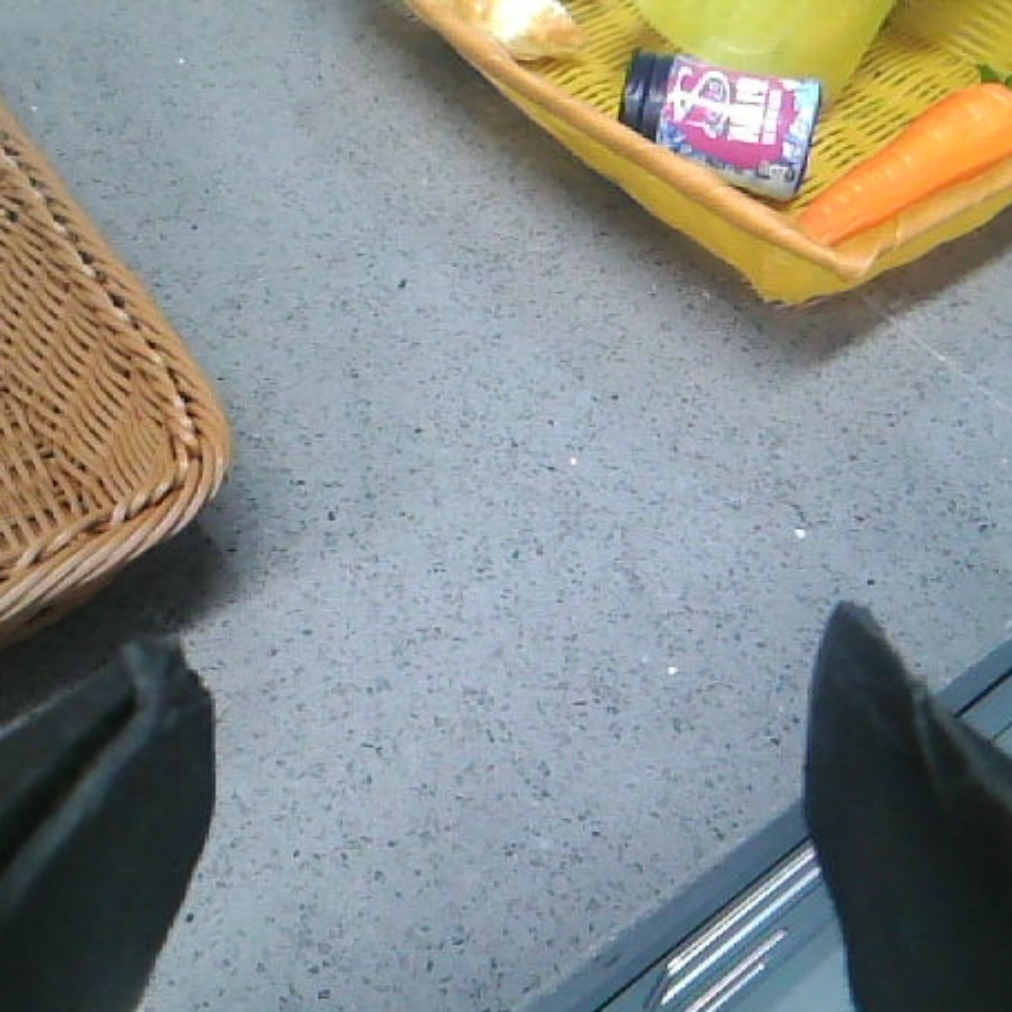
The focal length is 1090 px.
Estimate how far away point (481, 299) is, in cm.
42.7
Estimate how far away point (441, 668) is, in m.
0.32
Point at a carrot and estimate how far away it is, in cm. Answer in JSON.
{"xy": [926, 156], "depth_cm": 43.6}
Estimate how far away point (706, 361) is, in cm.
41.2
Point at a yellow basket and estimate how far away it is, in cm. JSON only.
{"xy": [603, 134], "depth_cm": 39.6}
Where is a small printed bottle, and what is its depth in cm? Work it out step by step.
Position in the image: (719, 116)
Endpoints: (621, 106), (813, 143)
Size in the image = sqrt((813 - 621)^2 + (143 - 106)^2) = 196 px
Real size ≈ 7.7 cm
Distance from the camera = focal length * real size / size in the image = 1090 * 7.7 / 196 = 42.8 cm
